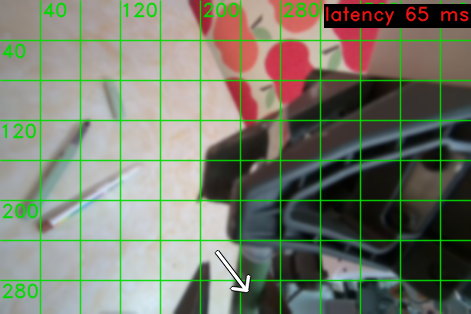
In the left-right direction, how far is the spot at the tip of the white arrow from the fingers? right: 6 millimetres
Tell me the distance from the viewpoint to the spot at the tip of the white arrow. ~70 millimetres
